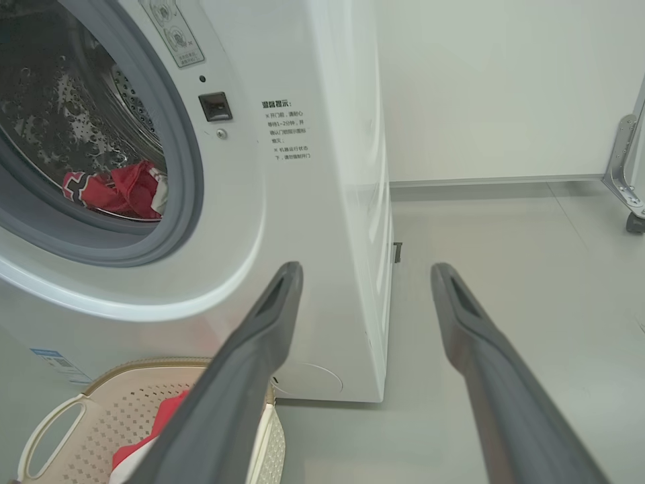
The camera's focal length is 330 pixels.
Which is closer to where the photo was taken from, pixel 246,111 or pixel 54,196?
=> pixel 246,111
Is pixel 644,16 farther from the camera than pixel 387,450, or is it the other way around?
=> pixel 644,16
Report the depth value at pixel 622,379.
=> 43.8 cm
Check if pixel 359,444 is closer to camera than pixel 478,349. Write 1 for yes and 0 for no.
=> 0
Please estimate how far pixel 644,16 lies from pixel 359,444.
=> 97.1 cm
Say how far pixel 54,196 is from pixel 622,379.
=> 84.3 cm
